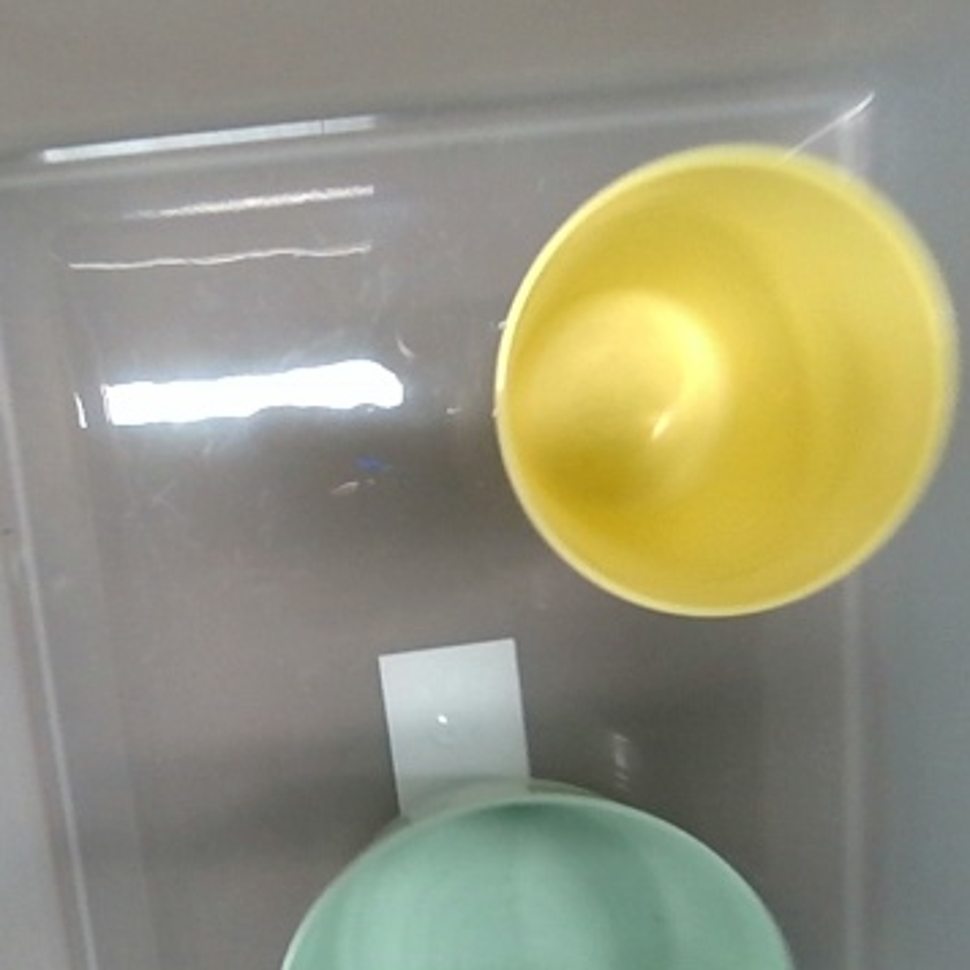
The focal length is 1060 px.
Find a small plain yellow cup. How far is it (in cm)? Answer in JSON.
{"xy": [731, 350], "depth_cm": 24.0}
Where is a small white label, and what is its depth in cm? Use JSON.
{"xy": [453, 698], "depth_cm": 27.6}
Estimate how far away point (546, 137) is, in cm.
25.2
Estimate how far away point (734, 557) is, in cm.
21.1
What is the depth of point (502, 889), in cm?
28.4
